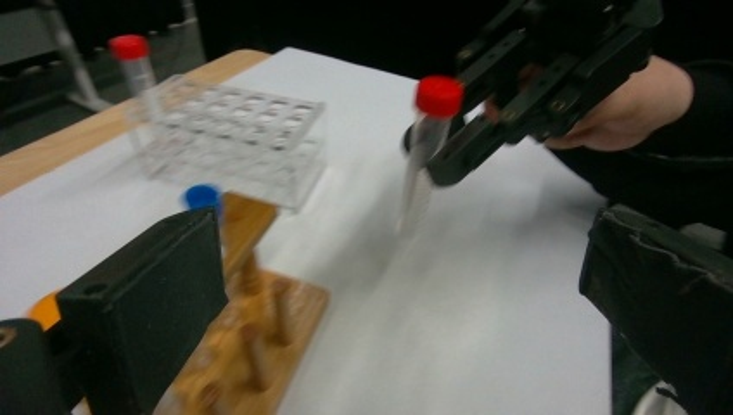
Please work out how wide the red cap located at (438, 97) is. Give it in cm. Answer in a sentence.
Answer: Side to side, the width of the red cap located at (438, 97) is about 2.1 cm.
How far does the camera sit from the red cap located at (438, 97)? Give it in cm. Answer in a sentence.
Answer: The z-distance from the camera to the red cap located at (438, 97) is 16.3 cm.
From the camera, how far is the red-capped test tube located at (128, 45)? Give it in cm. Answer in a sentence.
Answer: The camera is separated from the red-capped test tube located at (128, 45) by 28.0 cm.
